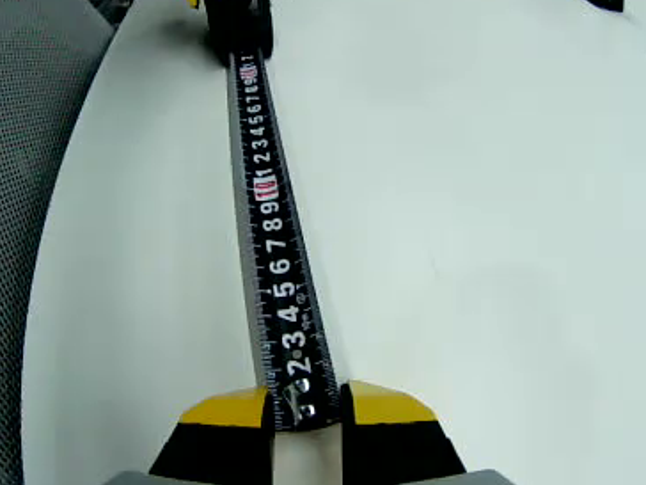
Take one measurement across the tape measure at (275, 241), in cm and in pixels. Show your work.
Physical span ≈ 2.4 cm
Endpoints: (243, 249), (300, 236)
Span in the image = √((300 - 243)² + (249 - 236)²) = 58 px
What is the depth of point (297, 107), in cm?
21.7
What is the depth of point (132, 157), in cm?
20.6
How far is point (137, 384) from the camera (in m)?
0.129
